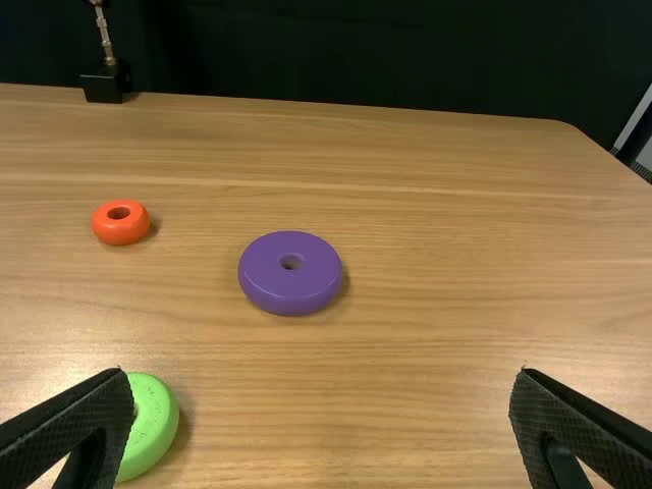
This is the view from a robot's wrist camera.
Question: How far away does the point at (339, 414) sit from the point where this was shot?
A: 0.229 metres
B: 0.761 metres
C: 0.510 metres
D: 0.341 metres
Answer: A: 0.229 metres

Question: How far away does the point at (344, 424) sit from the point where this was shot?
A: 0.671 metres
B: 0.323 metres
C: 0.465 metres
D: 0.224 metres
Answer: D: 0.224 metres

Question: How far away does the point at (73, 28) sit from the point where this was shot?
A: 1.364 metres
B: 0.621 metres
Answer: B: 0.621 metres

Question: How far away does the point at (574, 102) sit from the point where this was shot?
A: 0.691 metres
B: 1.137 metres
C: 1.871 metres
D: 3.080 metres
Answer: A: 0.691 metres

Question: How far away does the point at (486, 112) sit from the point where this was shot?
A: 0.213 metres
B: 0.702 metres
C: 0.472 metres
D: 0.317 metres
Answer: B: 0.702 metres

Question: How far away does the point at (84, 137) sit from the point where this was shot?
A: 0.245 metres
B: 0.450 metres
Answer: B: 0.450 metres

Question: Give me the range from the camera to the point at (277, 342).
A: 0.262 metres
B: 0.106 metres
C: 0.167 metres
D: 0.068 metres
Answer: A: 0.262 metres

Question: How far is it from the point at (574, 102) over to the point at (339, 414)?
A: 0.486 metres
B: 0.728 metres
Answer: B: 0.728 metres

